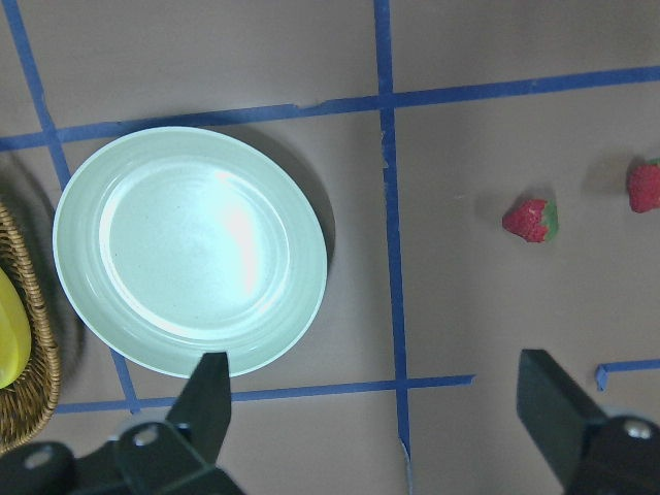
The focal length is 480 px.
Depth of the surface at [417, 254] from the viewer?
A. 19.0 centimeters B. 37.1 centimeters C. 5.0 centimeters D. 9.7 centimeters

B

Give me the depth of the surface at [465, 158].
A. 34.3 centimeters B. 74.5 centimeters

A

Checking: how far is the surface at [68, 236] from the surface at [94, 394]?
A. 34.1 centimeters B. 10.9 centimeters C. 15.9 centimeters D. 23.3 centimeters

C

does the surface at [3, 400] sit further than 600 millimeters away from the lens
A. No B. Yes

A

